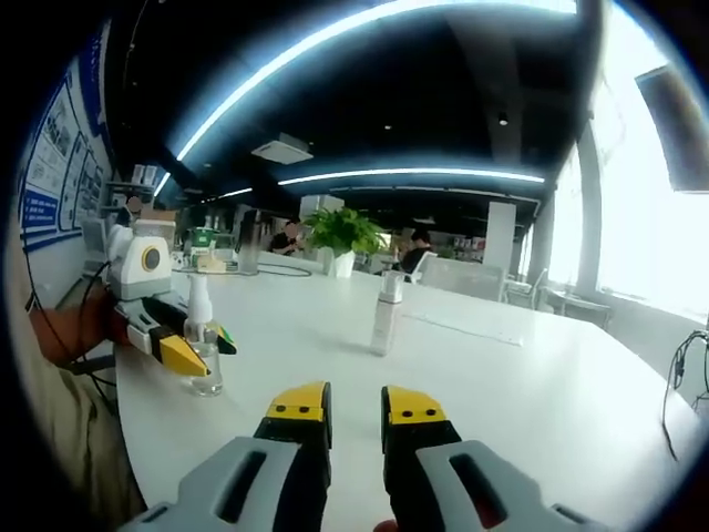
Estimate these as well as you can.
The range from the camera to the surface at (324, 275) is 1063 mm.
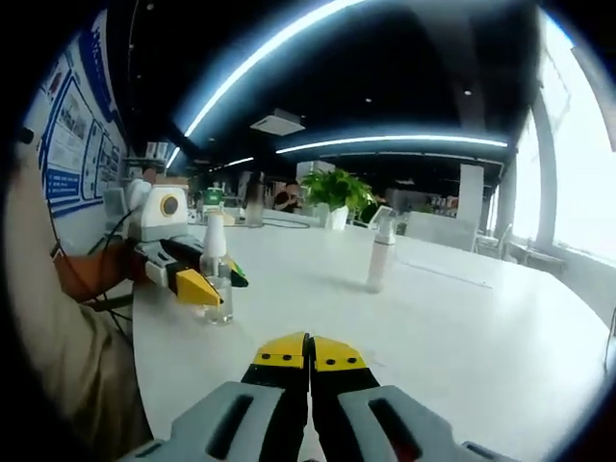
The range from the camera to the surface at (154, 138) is 3728 mm.
